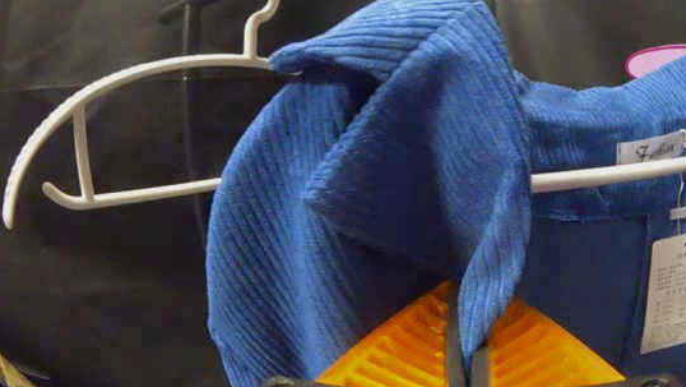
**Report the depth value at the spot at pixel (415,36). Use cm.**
10.1 centimeters

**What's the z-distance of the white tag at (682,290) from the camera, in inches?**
5.9 inches

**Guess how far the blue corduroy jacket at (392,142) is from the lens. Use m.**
0.110 meters

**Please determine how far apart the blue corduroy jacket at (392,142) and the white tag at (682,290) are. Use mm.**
175 millimeters

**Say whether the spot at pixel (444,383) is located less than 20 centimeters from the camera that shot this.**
Yes

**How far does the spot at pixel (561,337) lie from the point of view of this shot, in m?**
0.097 meters

